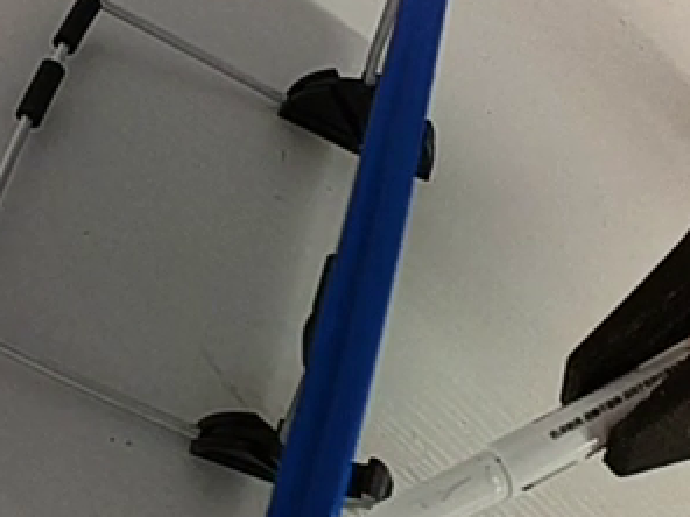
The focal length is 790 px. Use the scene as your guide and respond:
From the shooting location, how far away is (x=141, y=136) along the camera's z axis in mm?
311

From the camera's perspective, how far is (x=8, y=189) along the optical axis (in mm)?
274

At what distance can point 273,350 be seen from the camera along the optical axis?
302 mm

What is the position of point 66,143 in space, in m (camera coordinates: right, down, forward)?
(-0.108, -0.045, 0.293)

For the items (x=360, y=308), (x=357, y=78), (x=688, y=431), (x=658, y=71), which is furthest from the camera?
(x=658, y=71)

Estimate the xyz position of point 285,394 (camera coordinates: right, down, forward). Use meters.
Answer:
(-0.022, 0.052, 0.297)

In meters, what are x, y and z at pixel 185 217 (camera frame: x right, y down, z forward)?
(-0.062, -0.016, 0.306)

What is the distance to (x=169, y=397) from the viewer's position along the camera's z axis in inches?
10.81

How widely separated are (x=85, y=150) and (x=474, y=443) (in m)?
0.201

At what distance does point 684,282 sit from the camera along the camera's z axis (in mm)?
137

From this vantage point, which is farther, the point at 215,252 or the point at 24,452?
the point at 215,252

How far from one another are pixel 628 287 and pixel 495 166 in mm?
102

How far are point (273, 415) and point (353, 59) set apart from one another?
186mm

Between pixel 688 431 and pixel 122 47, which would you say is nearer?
pixel 688 431

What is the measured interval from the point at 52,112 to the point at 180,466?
0.147 meters

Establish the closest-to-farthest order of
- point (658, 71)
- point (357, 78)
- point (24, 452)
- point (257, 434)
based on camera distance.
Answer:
1. point (24, 452)
2. point (257, 434)
3. point (357, 78)
4. point (658, 71)

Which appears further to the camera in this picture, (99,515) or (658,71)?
(658,71)

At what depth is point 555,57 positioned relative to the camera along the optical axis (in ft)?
1.552

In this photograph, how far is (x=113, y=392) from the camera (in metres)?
0.264

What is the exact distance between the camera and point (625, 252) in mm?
431

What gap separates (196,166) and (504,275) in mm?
156

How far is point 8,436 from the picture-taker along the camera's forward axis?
0.241m

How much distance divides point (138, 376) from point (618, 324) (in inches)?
7.24
